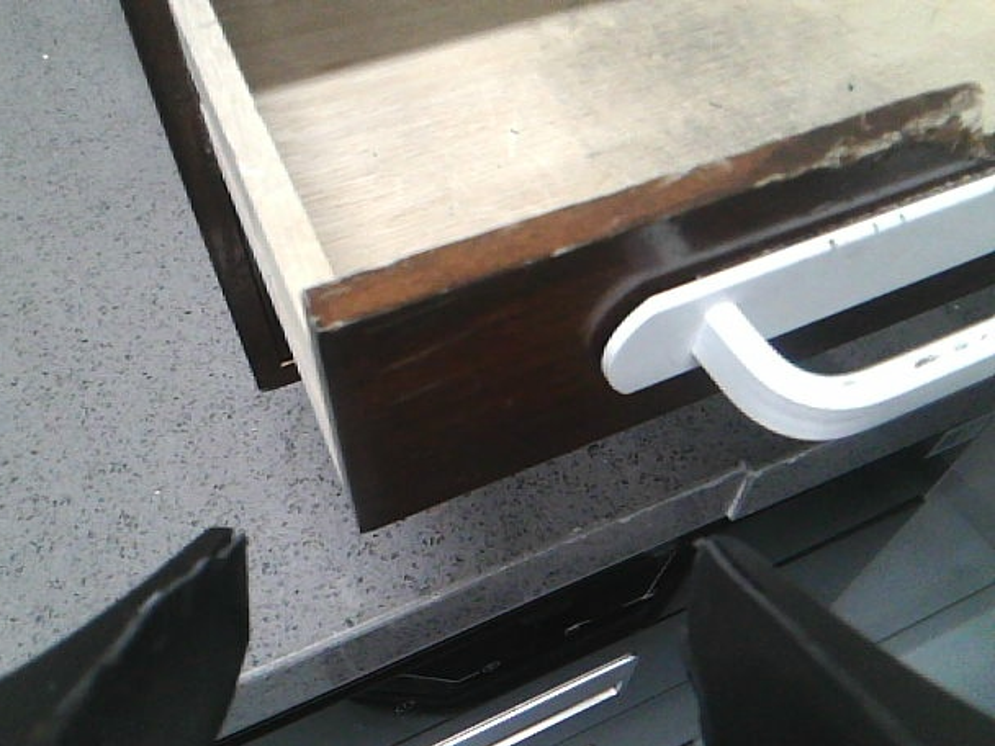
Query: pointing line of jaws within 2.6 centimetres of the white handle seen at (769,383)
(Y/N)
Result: N.
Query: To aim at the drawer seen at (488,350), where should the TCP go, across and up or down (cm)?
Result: right by 0.4 / up by 2.0
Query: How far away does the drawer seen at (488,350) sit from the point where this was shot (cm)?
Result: 15.1
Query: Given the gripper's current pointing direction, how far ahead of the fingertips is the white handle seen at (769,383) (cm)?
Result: 4.1
